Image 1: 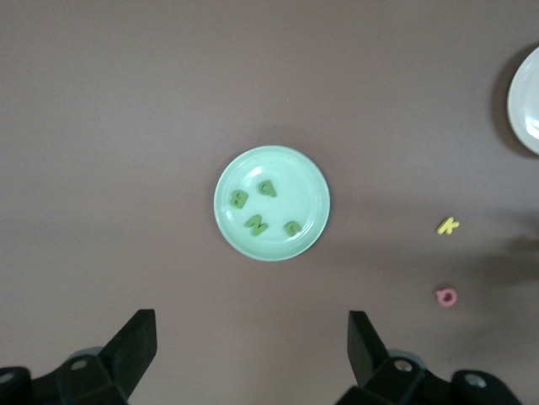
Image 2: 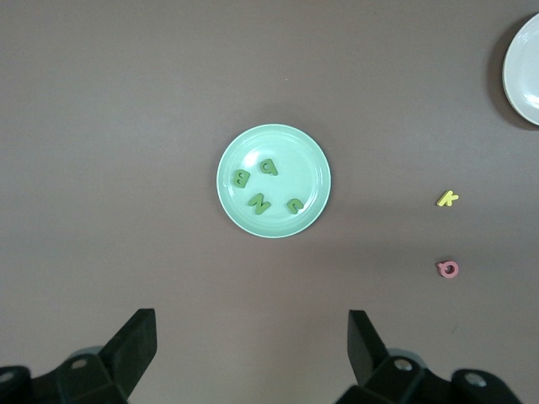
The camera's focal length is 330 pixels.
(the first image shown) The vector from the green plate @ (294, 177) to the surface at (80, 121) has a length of 40 cm.
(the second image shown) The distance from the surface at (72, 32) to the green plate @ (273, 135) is 40 cm.
